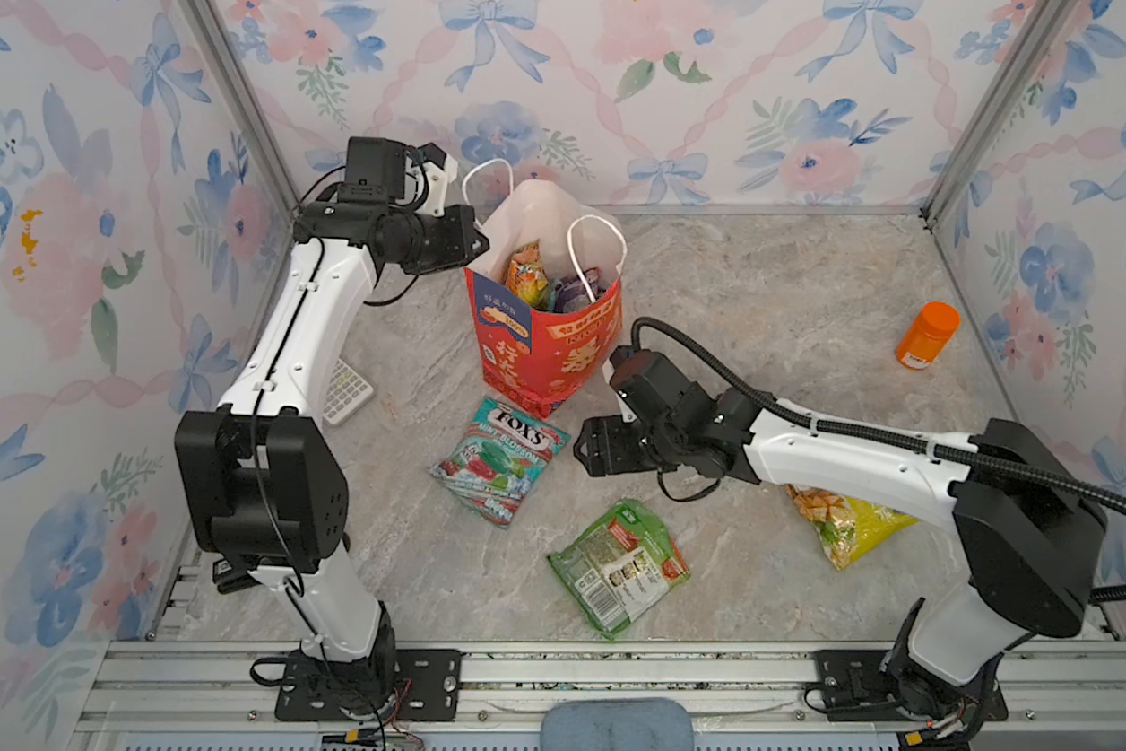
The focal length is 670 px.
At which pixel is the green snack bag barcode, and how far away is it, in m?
(624, 563), 0.829 m
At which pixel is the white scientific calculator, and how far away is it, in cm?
(347, 391), 97.9 cm
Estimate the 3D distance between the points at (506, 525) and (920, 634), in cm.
47.6
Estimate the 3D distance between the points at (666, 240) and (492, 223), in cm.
42.2
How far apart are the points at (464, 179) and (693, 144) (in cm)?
51.2
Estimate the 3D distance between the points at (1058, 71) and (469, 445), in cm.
99.0
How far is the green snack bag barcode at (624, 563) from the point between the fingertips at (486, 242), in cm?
43.7
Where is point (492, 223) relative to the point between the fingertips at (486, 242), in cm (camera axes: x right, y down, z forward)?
0.7, -2.5, 0.9
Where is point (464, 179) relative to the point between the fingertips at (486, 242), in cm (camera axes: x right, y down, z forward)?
-1.7, -7.1, -6.1
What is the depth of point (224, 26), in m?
0.983
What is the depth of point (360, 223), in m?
0.601
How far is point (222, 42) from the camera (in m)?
0.978
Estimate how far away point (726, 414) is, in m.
0.630
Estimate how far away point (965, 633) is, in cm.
57.2
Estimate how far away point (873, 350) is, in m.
1.047
